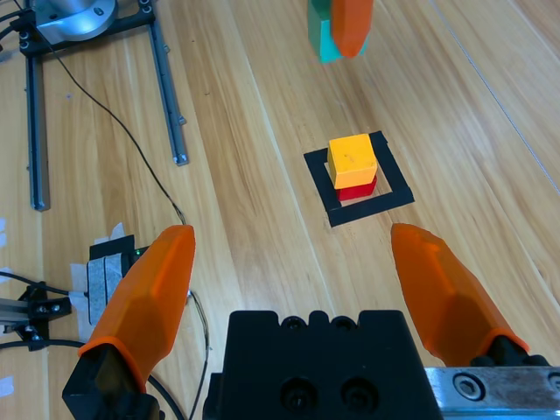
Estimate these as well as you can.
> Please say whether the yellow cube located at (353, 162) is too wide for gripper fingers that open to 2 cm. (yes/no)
Yes
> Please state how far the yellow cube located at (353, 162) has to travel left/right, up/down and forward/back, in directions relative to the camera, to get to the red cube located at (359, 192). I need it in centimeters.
Right 1.9 cm, down 2.5 cm and forward 5.5 cm
